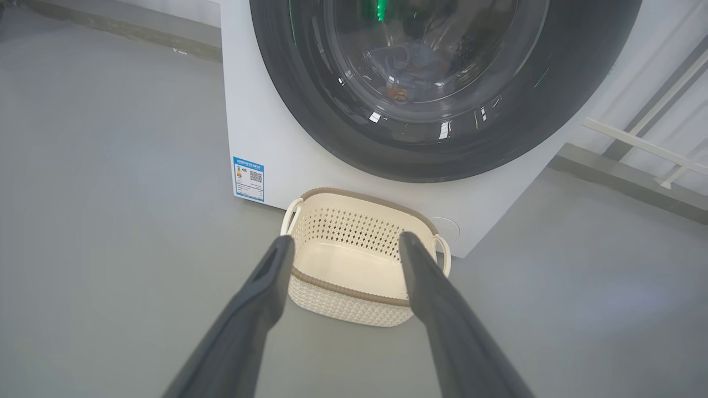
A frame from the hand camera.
<question>Give me the width of the blue label sticker, please.</question>
<answer>0.070 metres</answer>
<question>Compute the norm of the vector from the cream basket to the washing machine.</question>
<answer>0.351 metres</answer>
<question>Which is farther out, the blue label sticker or the cream basket?</question>
<answer>The blue label sticker</answer>
<question>distance camera the washing machine</question>
<answer>0.488 metres</answer>
